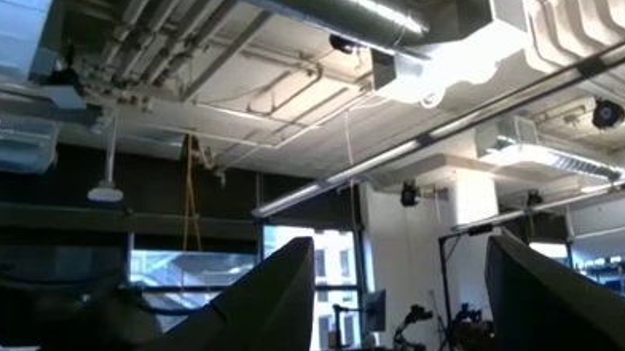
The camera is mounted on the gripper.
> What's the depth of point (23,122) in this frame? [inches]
136.8 in.
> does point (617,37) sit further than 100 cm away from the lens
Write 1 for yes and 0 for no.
1
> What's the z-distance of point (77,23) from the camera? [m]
2.945 m.
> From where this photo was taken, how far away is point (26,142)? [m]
3.651 m.
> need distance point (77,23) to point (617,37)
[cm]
279.5 cm.
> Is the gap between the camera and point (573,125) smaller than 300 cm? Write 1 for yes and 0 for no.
0
